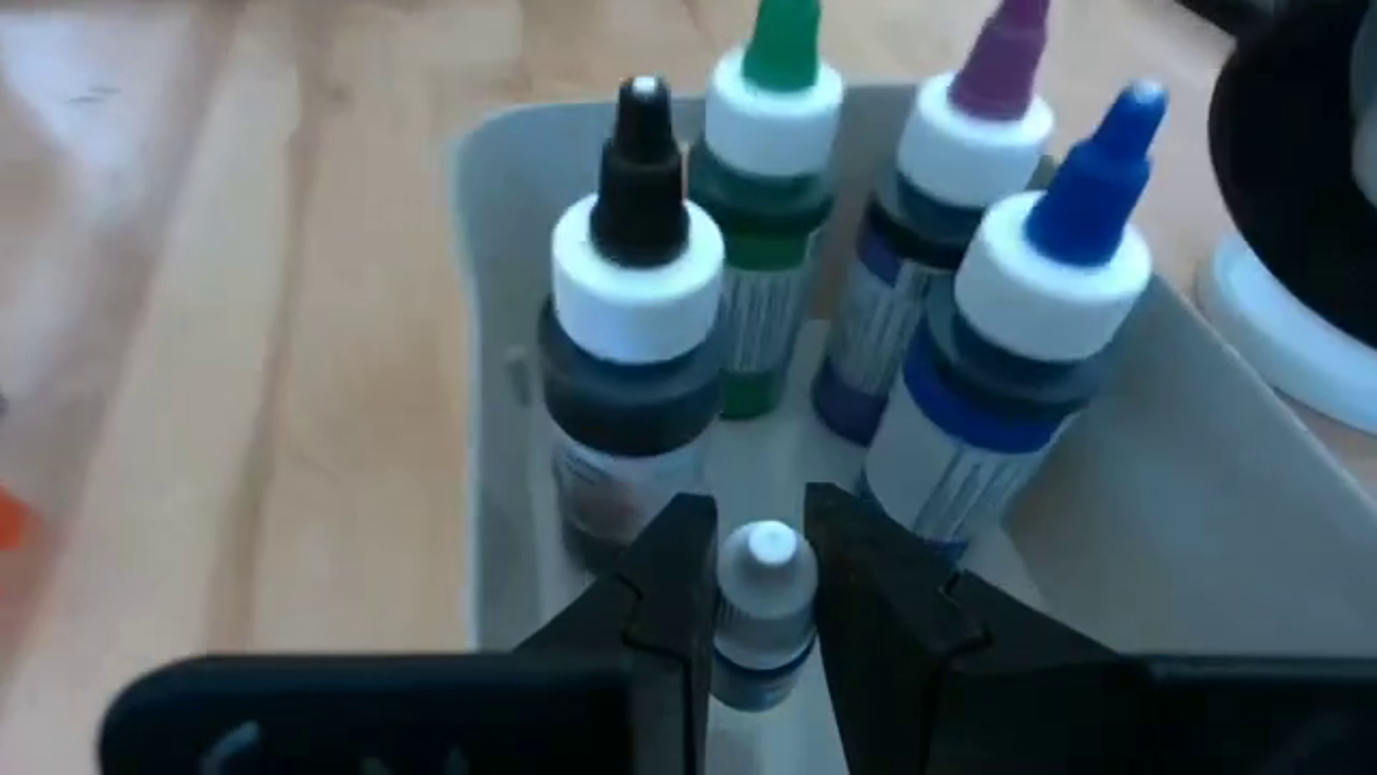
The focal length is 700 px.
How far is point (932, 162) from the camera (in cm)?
13.5
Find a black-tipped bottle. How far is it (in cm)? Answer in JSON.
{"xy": [629, 313], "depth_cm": 10.8}
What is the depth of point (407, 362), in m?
0.218
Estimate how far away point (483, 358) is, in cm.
15.0
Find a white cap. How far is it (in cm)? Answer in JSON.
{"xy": [767, 562], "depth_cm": 9.1}
